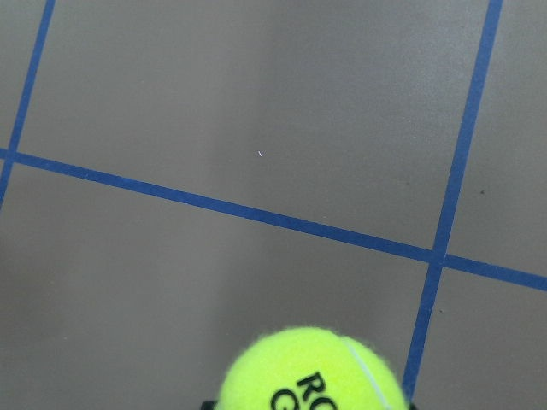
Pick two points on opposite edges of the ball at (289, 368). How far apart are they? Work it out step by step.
Actual span ≈ 4.7 cm
Endpoints: (230, 368), (389, 368)
Span in the image = 389 - 230 = 159 px
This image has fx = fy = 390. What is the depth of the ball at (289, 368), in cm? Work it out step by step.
Depth = focal length × actual span / span in the image = 390 × 4.7 / 159 = 11.5 cm
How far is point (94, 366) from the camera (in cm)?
34.5
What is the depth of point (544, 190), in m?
0.294
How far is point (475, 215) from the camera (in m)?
0.301
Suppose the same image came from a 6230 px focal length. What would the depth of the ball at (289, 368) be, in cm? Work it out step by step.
Depth = focal length × actual span / span in the image = 6230 × 4.7 / 159 = 184.2 cm
